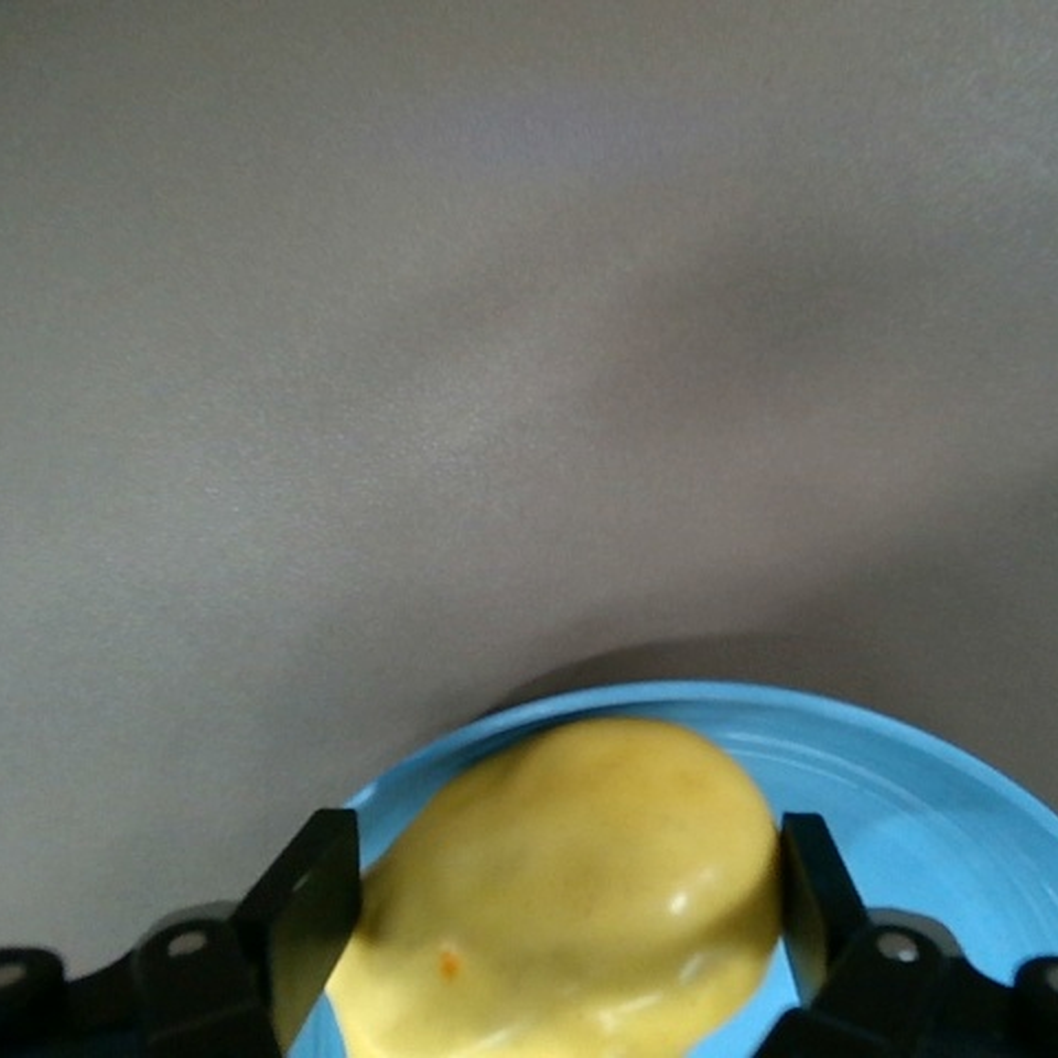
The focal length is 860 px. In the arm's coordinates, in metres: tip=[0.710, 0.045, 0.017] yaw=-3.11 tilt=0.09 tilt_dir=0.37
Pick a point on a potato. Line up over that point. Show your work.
Potato: at (574, 891)
Where the gripper would land: (575, 842)
Gap right in the picture ≈ 0.004 m
Gap up in the picture ≈ 0.007 m (measured in the arm's xy plane; from this camera angle, the point appears below the landing spot)
Picture right, in the arm's axes = (cos(yaw), sin(yaw)) = (cos(-3.11), sin(-3.11)) = (-1.000, -0.032)
Picture up, in the arm's axes = (-sin(yaw), cos(yaw)) = (0.032, -1.000)
Move = gap right · picture right + gap up · picture up = 0.004 · (-1.000, -0.032) + 0.007 · (0.032, -1.000) = (-0.004, -0.007) m
Goal = tip + move = (0.710, 0.045) + (-0.004, -0.007) = (0.706, 0.038) m
Distance to move = √((-0.004)² + (-0.007)²) = 0.008 m
Lined up before moving (within 0.02 m)? 0.008 < 0.02, so yes
